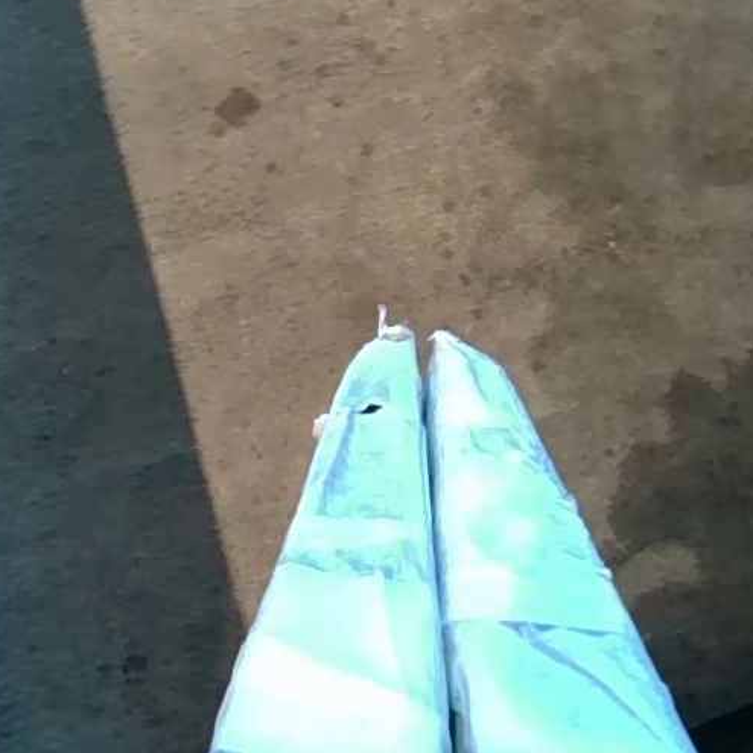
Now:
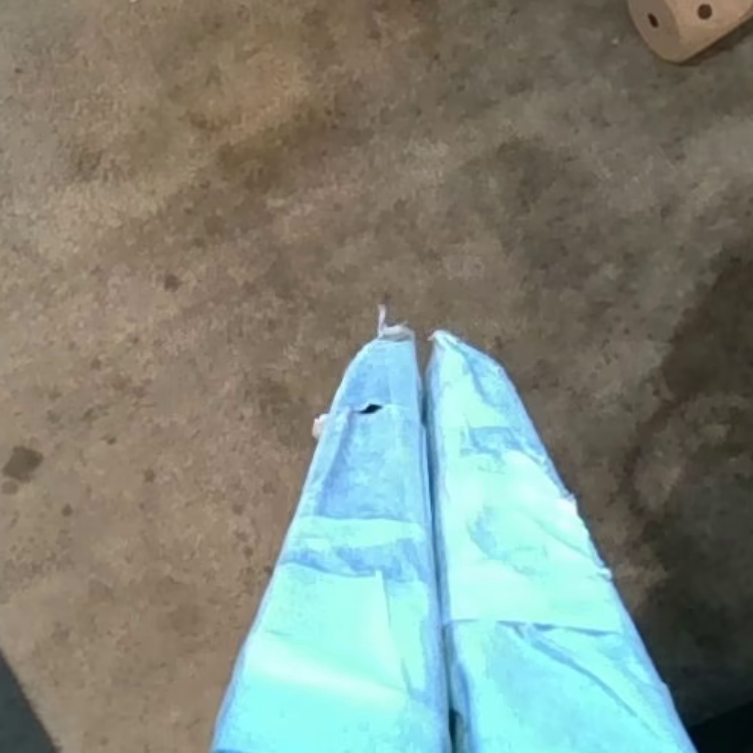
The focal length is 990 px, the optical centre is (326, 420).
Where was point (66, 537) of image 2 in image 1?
[262, 195]
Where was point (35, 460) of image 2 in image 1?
[253, 105]
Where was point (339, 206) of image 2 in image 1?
out of view
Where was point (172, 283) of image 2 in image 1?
out of view
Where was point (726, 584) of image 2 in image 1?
out of view
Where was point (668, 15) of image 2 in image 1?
out of view
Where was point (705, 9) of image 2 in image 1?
out of view
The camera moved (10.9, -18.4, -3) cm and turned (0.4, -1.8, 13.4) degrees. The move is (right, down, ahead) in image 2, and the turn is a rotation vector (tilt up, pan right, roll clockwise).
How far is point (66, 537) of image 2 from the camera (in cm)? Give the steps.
Same point in image 1: (262, 195)
Lens distortion: small
Without the rotation = (262, 195) rotated by (-0.4, 1.8, -13.4) degrees = (244, 220)
Disparity in y = 220 - 537 = -317 px
Pixels from centre = 220 - 420 = -200 px
Depth = (focal length · move down - pixels from centre · move ahead) / disparity = (990 · (-18.4) - (-200) · (-3)) / (-317) = (-18216 - 600) / (-317) = -18816 / (-317) = 59.4 cm
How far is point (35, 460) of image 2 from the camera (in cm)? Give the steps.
Same point in image 1: (253, 105)
Lens distortion: small
Without the rotation = (253, 105) rotated by (-0.4, 1.8, -13.4) degrees = (214, 135)
Disparity in y = 135 - 460 = -325 px
Pixels from centre = 135 - 420 = -285 px
Depth = (focal length · move down - pixels from centre · move ahead) / disparity = (990 · (-18.4) - (-285) · (-3)) / (-325) = (-18216 - 855) / (-325) = -19071 / (-325) = 58.7 cm
